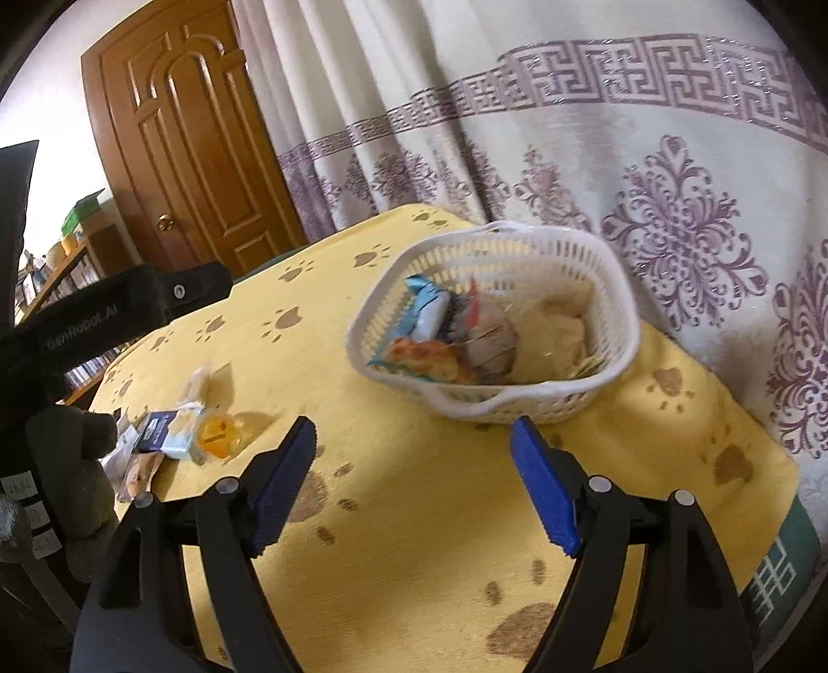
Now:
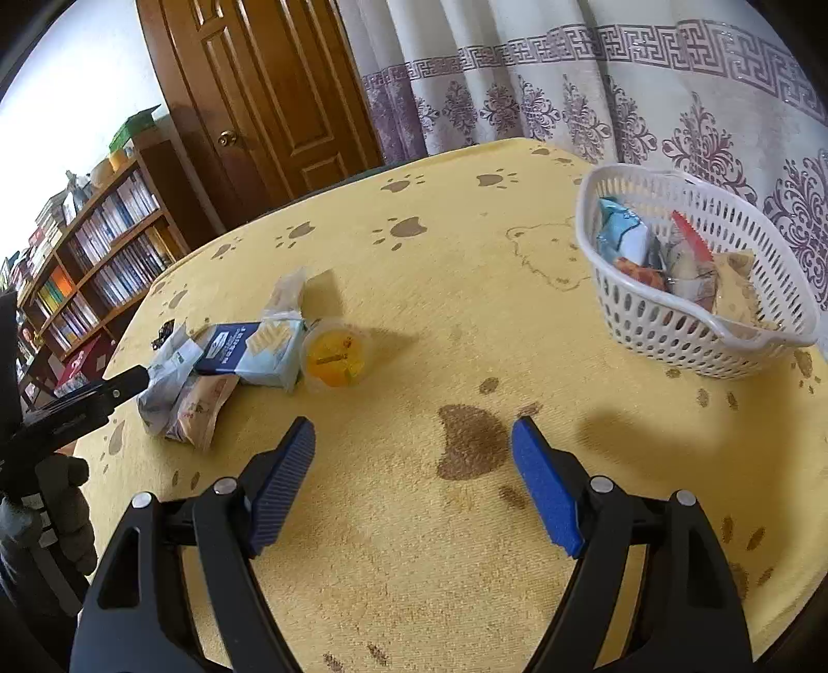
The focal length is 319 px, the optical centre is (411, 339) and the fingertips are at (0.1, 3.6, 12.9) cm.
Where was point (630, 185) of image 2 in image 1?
[453, 251]
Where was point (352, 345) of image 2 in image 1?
[227, 427]
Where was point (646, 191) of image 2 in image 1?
[468, 252]
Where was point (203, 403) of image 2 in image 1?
[141, 473]
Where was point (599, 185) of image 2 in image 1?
[416, 262]
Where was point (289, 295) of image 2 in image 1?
[195, 388]
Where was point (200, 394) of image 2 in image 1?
[140, 467]
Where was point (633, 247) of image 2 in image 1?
[425, 321]
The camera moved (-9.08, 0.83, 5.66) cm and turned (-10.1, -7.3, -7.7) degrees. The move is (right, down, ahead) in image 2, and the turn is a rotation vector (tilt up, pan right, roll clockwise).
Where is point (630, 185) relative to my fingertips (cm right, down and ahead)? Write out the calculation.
Same point in image 1: (453, 251)
Lens distortion: too large to triangulate
Depth by eye ≈ 18.2 cm
Right of the camera ≈ 17.0 cm
Down from the camera ≈ -11.9 cm
Offset = (right, down, depth) − fingertips = (17.0, -11.9, 18.2) − (0.1, 3.6, 12.9) = (16.9, -15.5, 5.3) cm
Is that point where the fingertips would close? no
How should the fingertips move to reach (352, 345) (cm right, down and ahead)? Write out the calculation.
Same point in image 1: (227, 427)
Lens distortion: too large to triangulate
Depth by eye ≈ 19.0 cm
Right of the camera = (x − centre x) × depth / focal length = (352 − 411) × 19.0 / 319 = -3.5 cm
Down from the camera = (y − centre y) × depth / focal length = (345 − 339) × 19.0 / 319 = 0.4 cm
Offset = (right, down, depth) − fingertips = (-3.5, 0.4, 19.0) − (0.1, 3.6, 12.9) = (-3.6, -3.2, 6.1) cm
Is that point where the fingertips would close? no
